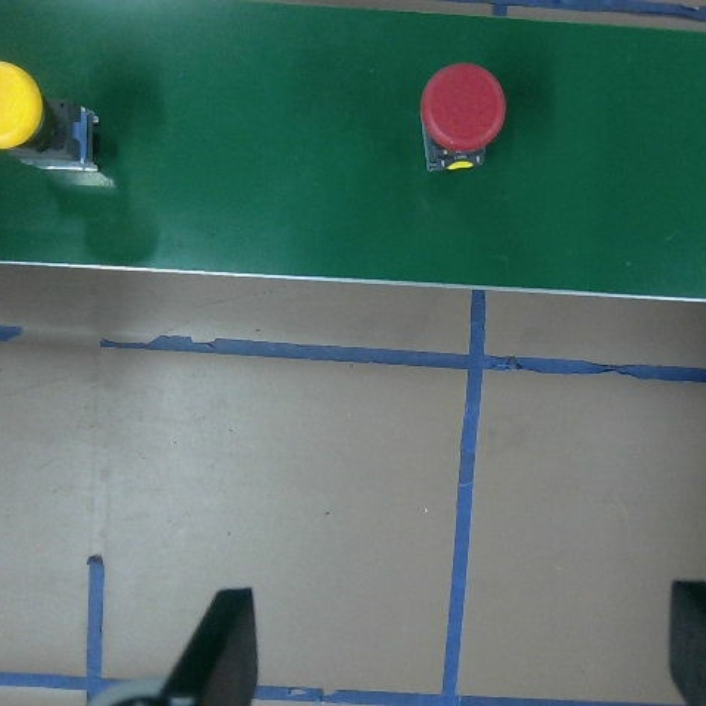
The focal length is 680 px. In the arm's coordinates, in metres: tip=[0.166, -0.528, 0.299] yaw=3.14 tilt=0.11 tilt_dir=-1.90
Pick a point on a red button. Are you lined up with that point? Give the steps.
Red button: pixel (461, 102)
Spot straight below the gripper: (412, 434)
Error right in the image ~ 0.023 m
Error up in the image ~ 0.174 m
Image right, in the arm's axes = (cos(yaw), sin(yaw)) = (cos(3.14), sin(3.14)) = (-1.000, 0.002)
Image up, in the arm's axes = (-sin(yaw), cos(yaw)) = (-0.002, -1.000)
Move = error right * image right + error up * image up = 0.023 * (-1.000, 0.002) + 0.174 * (-0.002, -1.000) = (-0.023, -0.174) m
Target = tip + move = (0.166, -0.528) + (-0.023, -0.174) = (0.143, -0.702) m
Length of the move = sqrt((-0.023)**2 + (-0.174)**2) = 0.176 m
Lined up (within 0.02 m)? 0.176 >= 0.02, so no
